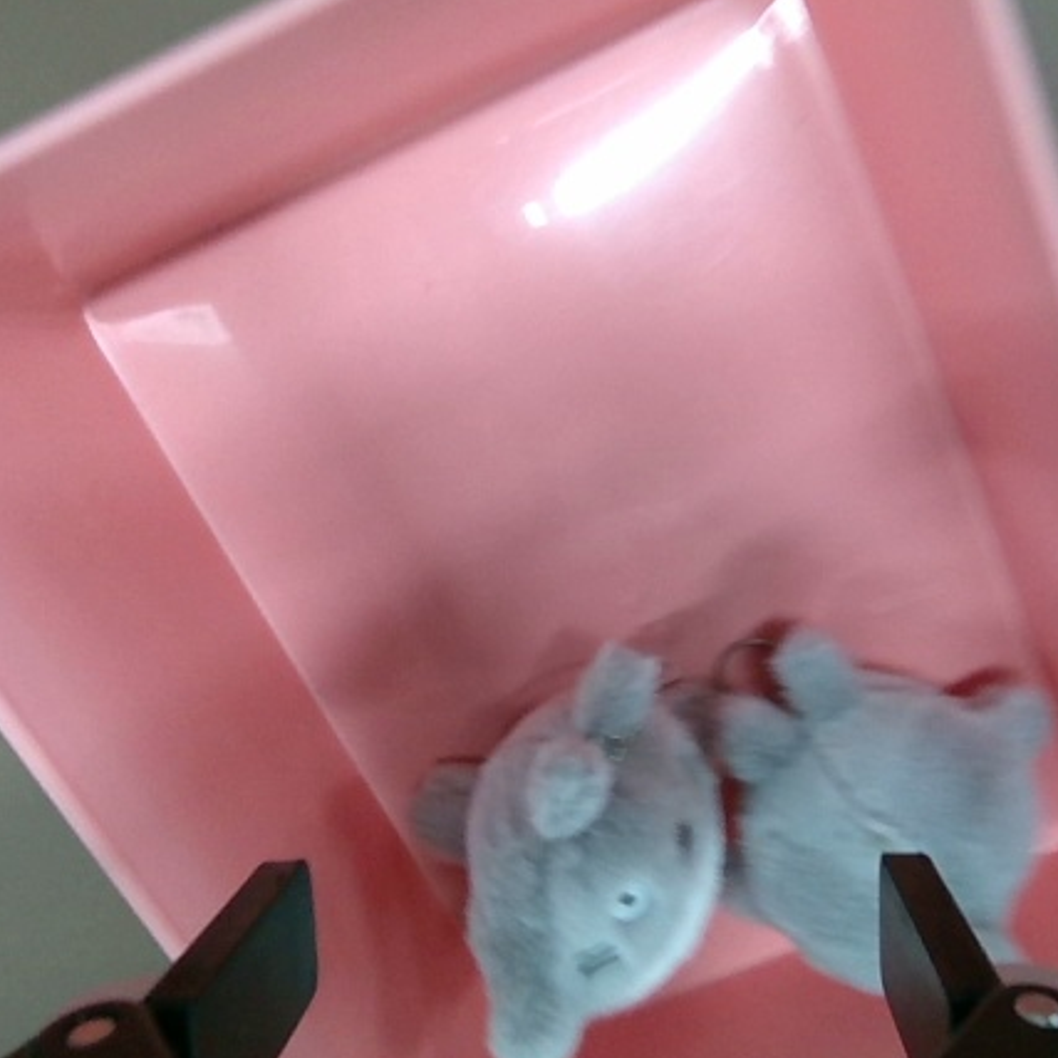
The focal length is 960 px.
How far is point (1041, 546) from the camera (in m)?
0.262
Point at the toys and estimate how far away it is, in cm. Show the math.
Pixel: (608, 878)
Edge pixels: (469, 939), (710, 769)
Span in the image = √((710 − 469)² + (939 − 769)²) = 295 px
Physical span ≈ 7.9 cm
Distance = focal length × physical span ÷ span in the image = 960 × 7.9 ÷ 295 = 25.7 cm
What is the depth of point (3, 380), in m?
0.237
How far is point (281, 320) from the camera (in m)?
0.274
